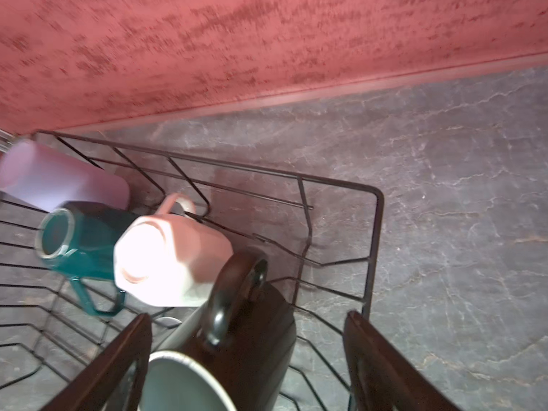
Considering only straight-line distance, is the black mug located at (246, 338) within 3 centimetres of the gripper's fingertips? True or false?
False.
which way must the white faceted mug located at (165, 264) travel sideways to end up centred in the photo?
right
To reach the black mug located at (246, 338), which vertical direction in the picture must the white faceted mug located at (165, 264) travel?
down
